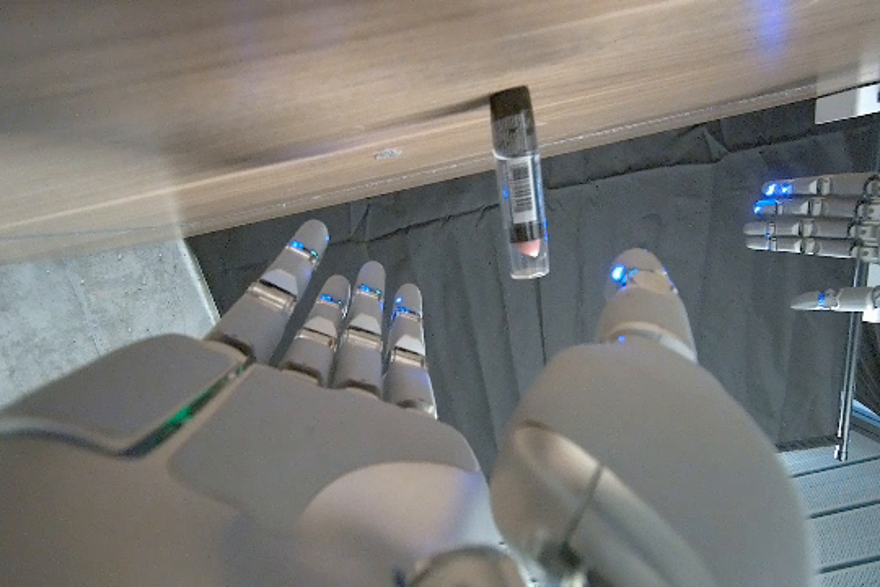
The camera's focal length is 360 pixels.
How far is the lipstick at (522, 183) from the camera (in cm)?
14.7
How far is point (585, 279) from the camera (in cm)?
87.7
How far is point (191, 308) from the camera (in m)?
0.824
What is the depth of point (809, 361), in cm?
93.3
